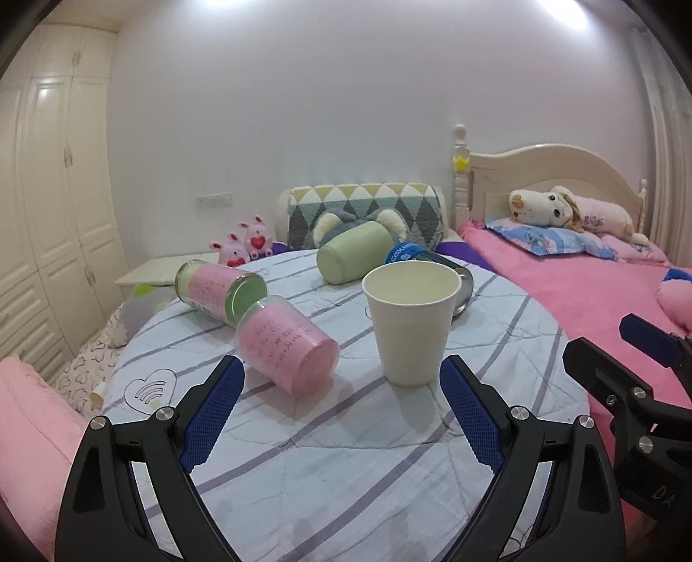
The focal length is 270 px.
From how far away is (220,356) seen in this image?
0.246 metres

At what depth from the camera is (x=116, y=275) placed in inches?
56.19

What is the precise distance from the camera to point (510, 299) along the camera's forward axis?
30.8cm

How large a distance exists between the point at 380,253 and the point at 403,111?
1.018m

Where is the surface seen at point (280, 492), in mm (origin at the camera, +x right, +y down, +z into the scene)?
(-36, 126, 121)

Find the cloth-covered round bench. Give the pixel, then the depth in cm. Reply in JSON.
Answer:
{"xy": [346, 454], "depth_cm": 14.9}

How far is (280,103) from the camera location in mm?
1057

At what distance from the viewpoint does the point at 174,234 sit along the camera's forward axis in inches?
55.78

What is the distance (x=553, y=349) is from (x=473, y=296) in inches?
5.41

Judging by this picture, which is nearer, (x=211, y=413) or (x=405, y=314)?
(x=211, y=413)

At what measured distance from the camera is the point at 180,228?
139.9 cm

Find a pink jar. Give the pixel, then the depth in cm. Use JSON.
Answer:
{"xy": [285, 349], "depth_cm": 18.5}

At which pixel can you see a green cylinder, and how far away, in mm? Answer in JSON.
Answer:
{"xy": [354, 255], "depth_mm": 375}

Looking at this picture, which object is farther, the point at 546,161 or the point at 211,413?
the point at 546,161

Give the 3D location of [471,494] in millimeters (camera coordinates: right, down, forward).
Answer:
(77, 125, 106)

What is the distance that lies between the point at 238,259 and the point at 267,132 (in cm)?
78.1

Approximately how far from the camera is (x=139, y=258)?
1518 millimetres

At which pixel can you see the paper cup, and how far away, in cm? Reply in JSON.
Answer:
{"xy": [410, 321], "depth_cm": 16.8}

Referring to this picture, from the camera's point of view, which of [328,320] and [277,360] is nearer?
[277,360]

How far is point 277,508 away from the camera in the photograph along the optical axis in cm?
11.1

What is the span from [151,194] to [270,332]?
170.8cm
